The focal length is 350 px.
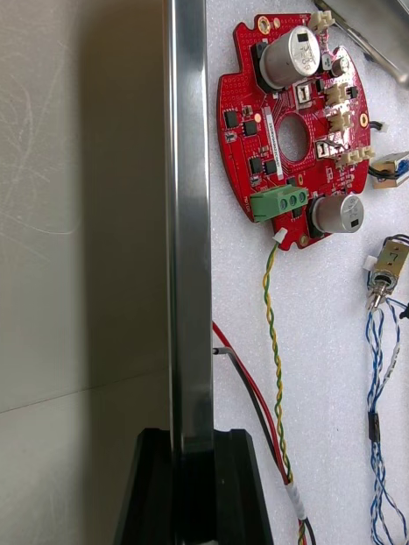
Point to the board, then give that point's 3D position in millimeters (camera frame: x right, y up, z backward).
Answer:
(297, 131), at (48, 73, -180)

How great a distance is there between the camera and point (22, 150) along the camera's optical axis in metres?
0.11

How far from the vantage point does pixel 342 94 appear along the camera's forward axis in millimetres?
182

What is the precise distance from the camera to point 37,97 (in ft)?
0.36

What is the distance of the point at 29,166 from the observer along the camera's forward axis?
108 mm

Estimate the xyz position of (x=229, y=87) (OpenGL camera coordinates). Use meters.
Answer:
(0.011, 0.081, -0.151)

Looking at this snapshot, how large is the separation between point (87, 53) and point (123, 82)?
0.59 inches

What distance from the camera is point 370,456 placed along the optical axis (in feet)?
0.83

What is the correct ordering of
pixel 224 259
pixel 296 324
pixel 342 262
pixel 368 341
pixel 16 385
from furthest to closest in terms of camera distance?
pixel 368 341
pixel 342 262
pixel 296 324
pixel 224 259
pixel 16 385

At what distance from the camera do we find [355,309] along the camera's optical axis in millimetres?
231

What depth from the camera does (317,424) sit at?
0.690ft

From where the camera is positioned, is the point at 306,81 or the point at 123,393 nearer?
the point at 123,393

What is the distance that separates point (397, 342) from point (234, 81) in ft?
0.74

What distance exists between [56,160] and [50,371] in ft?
0.23

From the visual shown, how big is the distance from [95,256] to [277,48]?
0.392 ft

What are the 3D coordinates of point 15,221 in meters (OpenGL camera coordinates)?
(-0.059, 0.016, -0.106)

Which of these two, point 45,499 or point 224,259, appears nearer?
point 45,499

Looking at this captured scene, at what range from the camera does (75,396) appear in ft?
0.40
